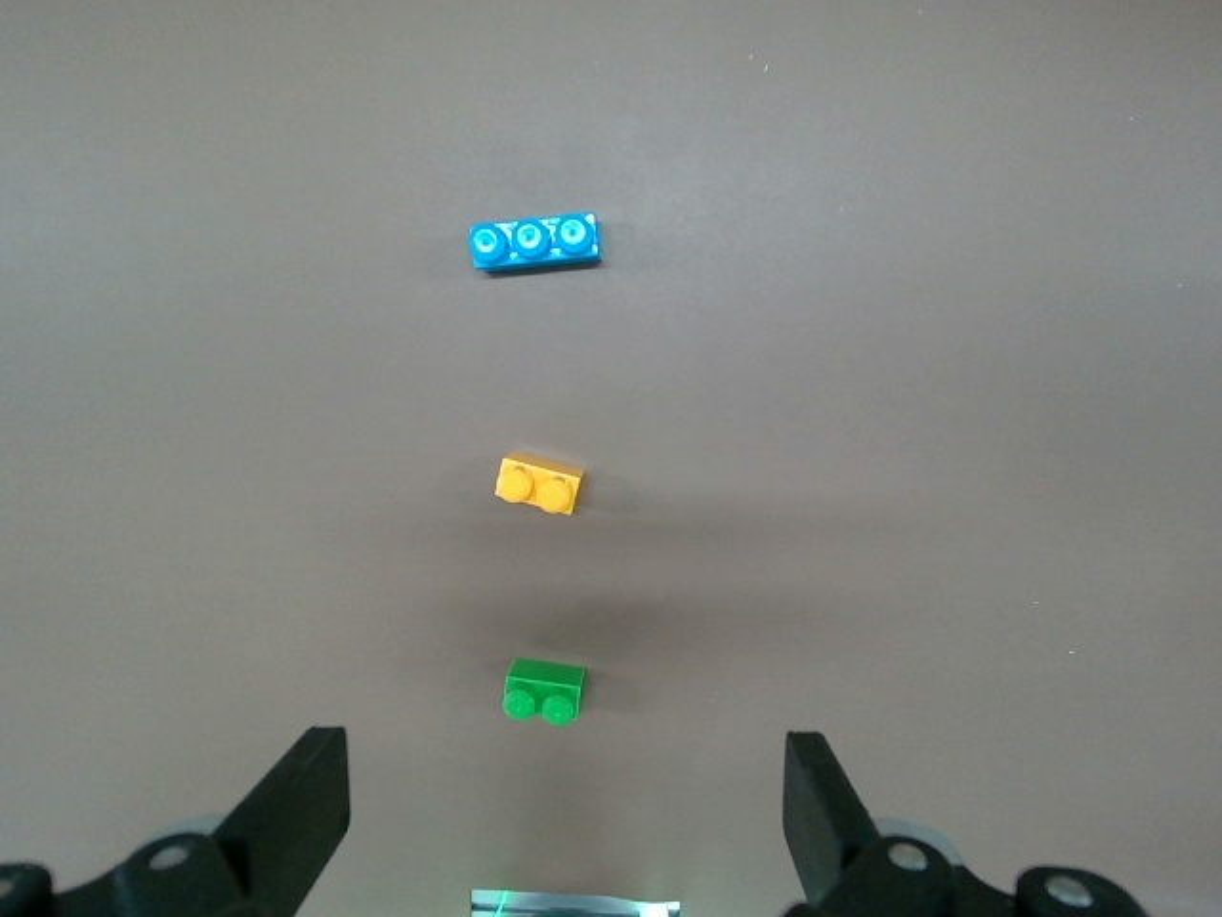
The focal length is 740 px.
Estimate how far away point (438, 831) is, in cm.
67.8
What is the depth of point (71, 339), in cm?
60.7
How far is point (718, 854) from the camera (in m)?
0.671
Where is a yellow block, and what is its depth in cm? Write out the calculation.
Location: (537, 482)
Opposite edges: (498, 473), (576, 493)
Span in the image = sqrt((576 - 498)^2 + (493 - 473)^2) = 81 px
Real span ≈ 6.2 cm
Distance from the camera = focal length * real span / span in the image = 740 * 6.2 / 81 = 56.6 cm
